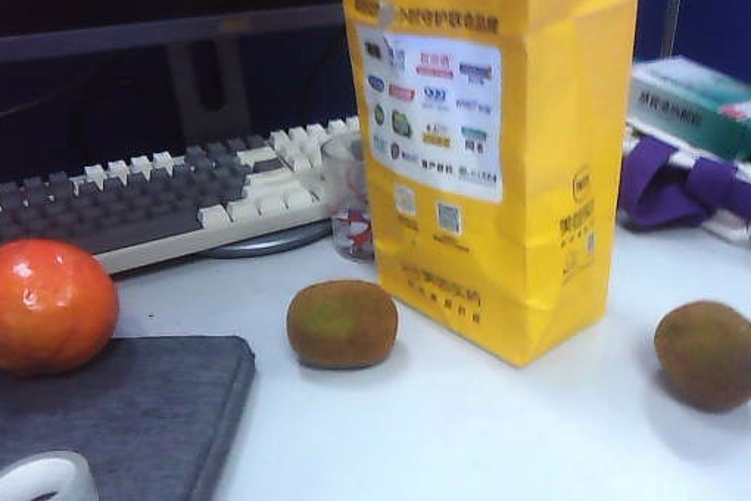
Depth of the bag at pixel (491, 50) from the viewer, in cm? about 34.4 cm
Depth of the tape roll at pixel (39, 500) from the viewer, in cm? about 31.0 cm
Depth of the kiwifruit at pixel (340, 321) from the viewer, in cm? about 41.4 cm
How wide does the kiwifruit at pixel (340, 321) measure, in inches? about 2.7 in
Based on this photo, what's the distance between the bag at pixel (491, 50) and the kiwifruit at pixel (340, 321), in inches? about 7.1 in
